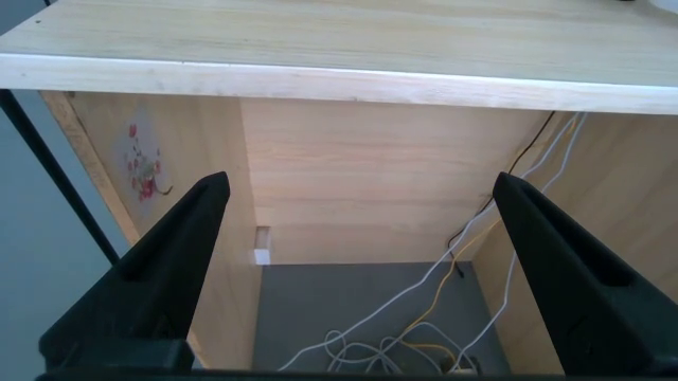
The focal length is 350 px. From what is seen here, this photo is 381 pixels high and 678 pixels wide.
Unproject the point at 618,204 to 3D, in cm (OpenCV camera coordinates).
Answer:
(57.0, 1.2, 68.9)

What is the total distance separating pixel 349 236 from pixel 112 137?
34.94 inches

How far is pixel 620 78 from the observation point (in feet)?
0.594

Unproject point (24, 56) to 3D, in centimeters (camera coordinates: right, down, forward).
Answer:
(-13.4, -6.2, 15.1)

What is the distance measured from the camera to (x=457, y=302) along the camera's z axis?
1.143 meters

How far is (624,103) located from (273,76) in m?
0.180

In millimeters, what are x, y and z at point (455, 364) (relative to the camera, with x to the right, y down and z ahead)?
(356, 492, 1023)

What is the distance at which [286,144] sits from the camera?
32.34 inches

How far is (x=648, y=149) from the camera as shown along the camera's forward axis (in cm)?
62.9

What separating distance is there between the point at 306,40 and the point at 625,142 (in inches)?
30.14

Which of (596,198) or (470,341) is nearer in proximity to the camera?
(596,198)

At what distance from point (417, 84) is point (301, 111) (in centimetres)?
62.4

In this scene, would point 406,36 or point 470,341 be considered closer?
point 406,36

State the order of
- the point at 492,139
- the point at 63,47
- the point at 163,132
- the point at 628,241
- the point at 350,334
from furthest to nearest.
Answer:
1. the point at 350,334
2. the point at 492,139
3. the point at 628,241
4. the point at 163,132
5. the point at 63,47

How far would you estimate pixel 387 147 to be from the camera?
2.797 feet

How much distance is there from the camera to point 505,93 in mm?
167

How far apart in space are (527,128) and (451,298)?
596mm

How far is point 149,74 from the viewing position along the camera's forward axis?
0.156m

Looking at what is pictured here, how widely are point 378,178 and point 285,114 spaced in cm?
30.7

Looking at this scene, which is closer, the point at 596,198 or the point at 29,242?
the point at 596,198

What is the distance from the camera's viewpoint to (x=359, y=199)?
3.220 feet

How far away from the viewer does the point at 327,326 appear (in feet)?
3.484

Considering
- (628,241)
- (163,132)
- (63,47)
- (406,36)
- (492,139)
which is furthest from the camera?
(492,139)
